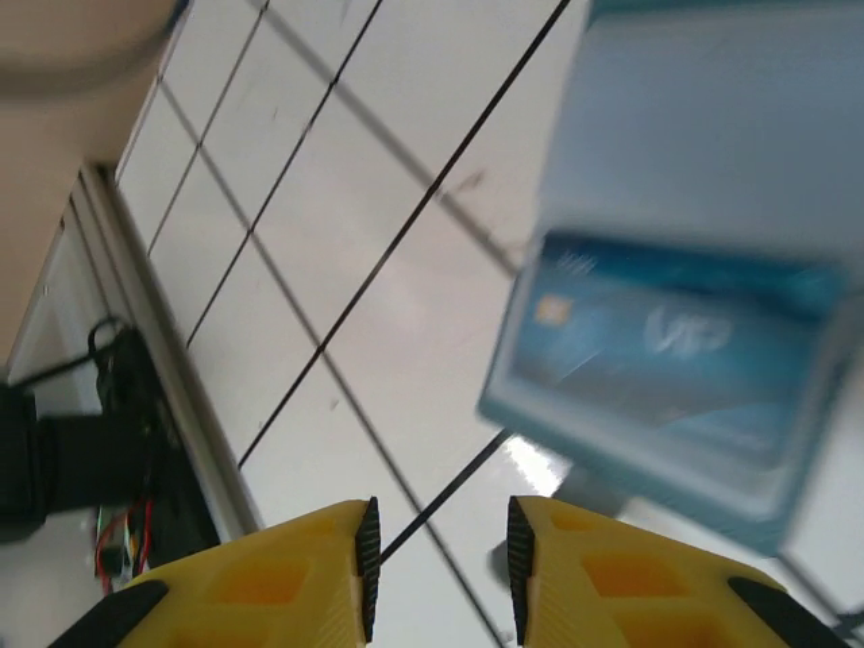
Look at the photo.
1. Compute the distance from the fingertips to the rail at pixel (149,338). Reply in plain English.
Approximately 0.367 m.
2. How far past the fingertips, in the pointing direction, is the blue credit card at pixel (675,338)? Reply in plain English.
I'd say 0.069 m.
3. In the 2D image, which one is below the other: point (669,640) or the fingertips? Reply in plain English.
In the 2D image, point (669,640) is below the fingertips.
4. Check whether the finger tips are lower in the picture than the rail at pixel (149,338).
Yes.
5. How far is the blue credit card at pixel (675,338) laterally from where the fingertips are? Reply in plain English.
Best guess: 0.069 m to the right.
